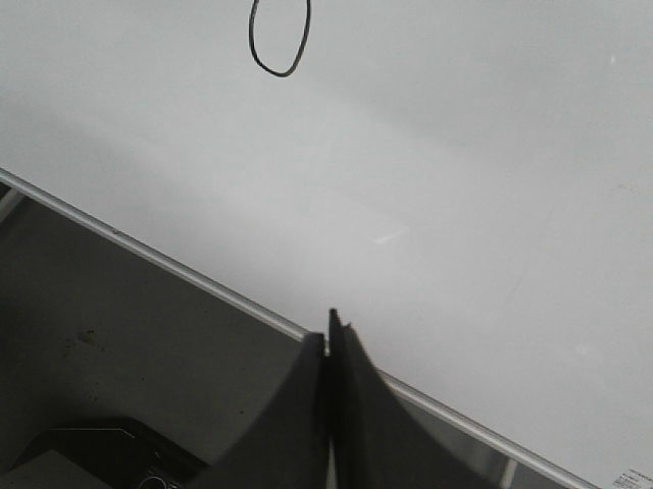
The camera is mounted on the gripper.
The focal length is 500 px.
Please tell me the depth of the surface at (58, 95) as seen from the camera. Measure in millimeters. Just the number. 453
Estimate, in the real 3D scene, the distance from the surface at (58, 95) to the surface at (304, 454). Measure in millimeters. Just the number. 476
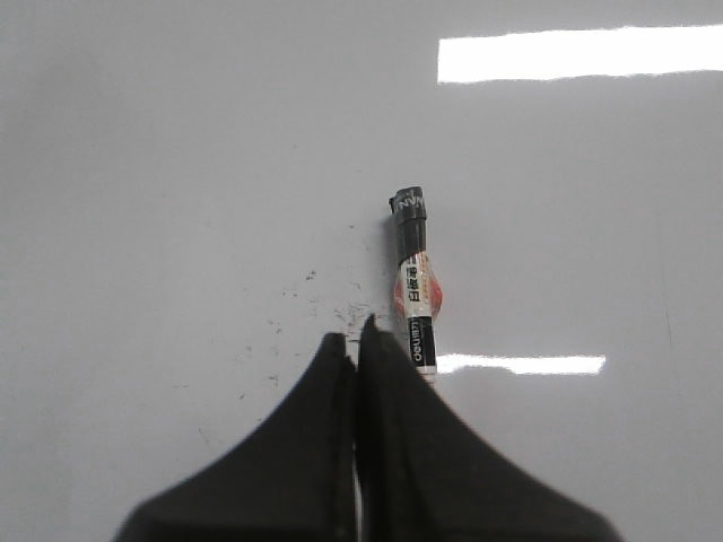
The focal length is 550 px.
Please tell me the depth of the surface at (687, 478) as seen from the camera. Measure in millimeters. Just the number. 315
Estimate, in the real 3D scene, the distance from the surface at (689, 246) to the surface at (687, 478). Measure in millimeters. Just the number. 136
